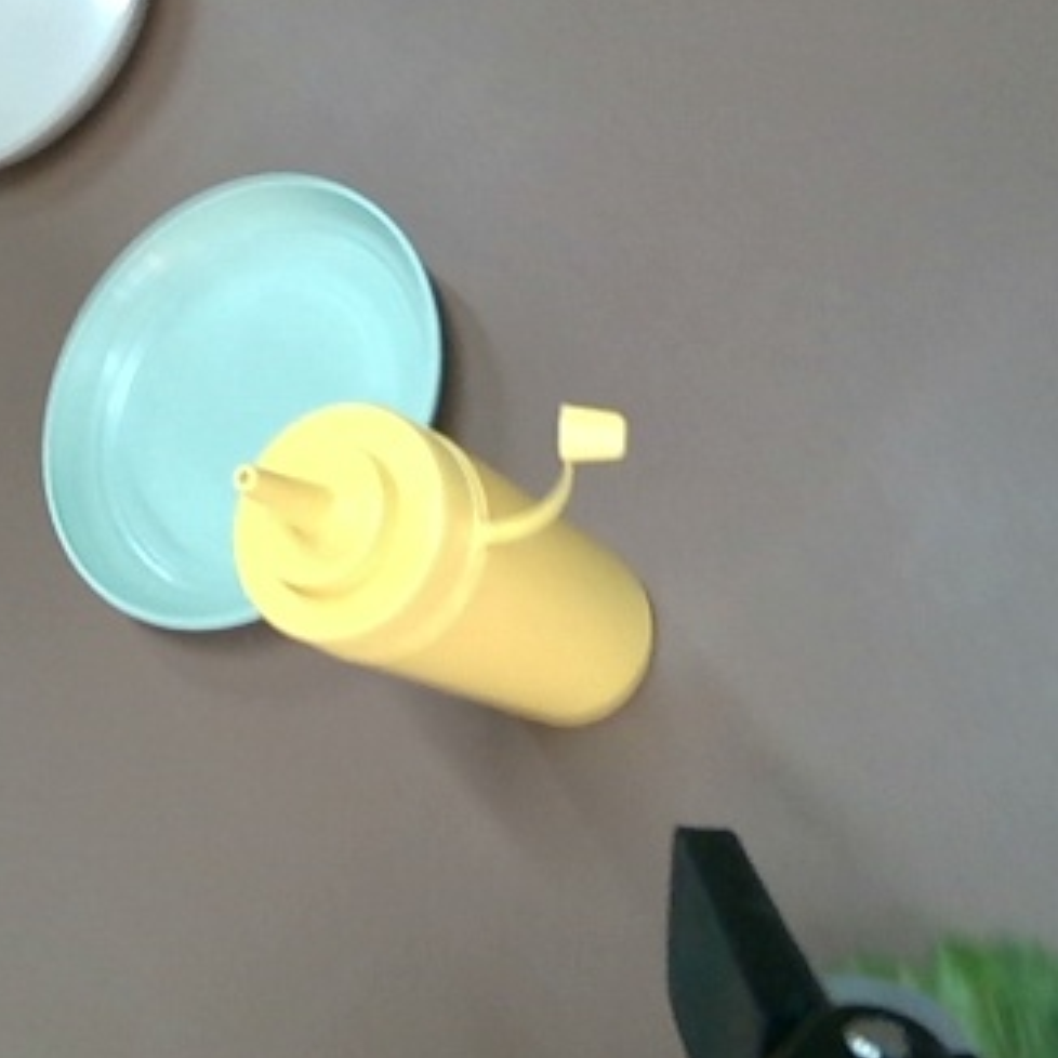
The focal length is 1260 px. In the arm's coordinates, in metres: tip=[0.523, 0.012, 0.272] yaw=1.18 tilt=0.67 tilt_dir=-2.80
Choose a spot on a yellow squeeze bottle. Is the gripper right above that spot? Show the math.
Yellow squeeze bottle: at (394, 556)
Going straight down, the gripper lands at: (774, 863)
Error right in the picture ≈ -0.040 m
Error up in the picture ≈ 0.067 m
Picture right, in the arm's axes = (cos(yaw), sin(yaw)) = (cos(1.18), sin(1.18)) = (0.381, 0.925)
Picture up, in the arm's axes = (-sin(yaw), cos(yaw)) = (-0.925, 0.381)
Move = error right × picture right + error up × picture up = -0.040 × (0.381, 0.925) + 0.067 × (-0.925, 0.381) = (-0.077, -0.011) m
Goal = tip + move = (0.523, 0.012) + (-0.077, -0.011) = (0.446, 0.001) m
Length of the move = √((-0.077)² + (-0.011)²) = 0.078 m
Lined up (within 0.02 m)? 0.078 ≥ 0.02, so no
